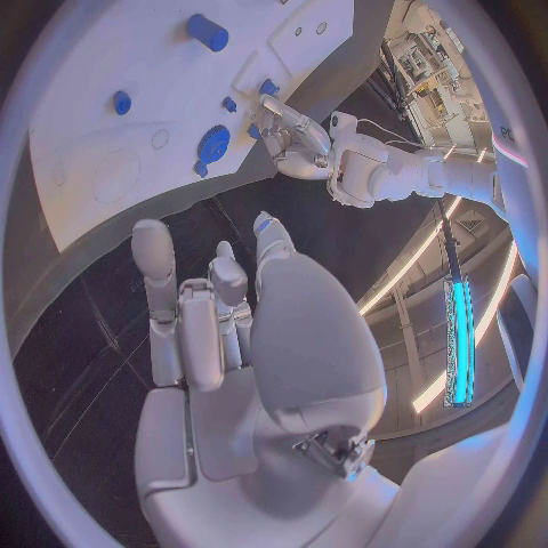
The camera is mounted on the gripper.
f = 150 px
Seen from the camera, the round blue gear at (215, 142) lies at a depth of 197 mm.
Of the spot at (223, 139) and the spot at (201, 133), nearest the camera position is the spot at (201, 133).
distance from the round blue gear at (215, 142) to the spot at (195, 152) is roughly 35 mm
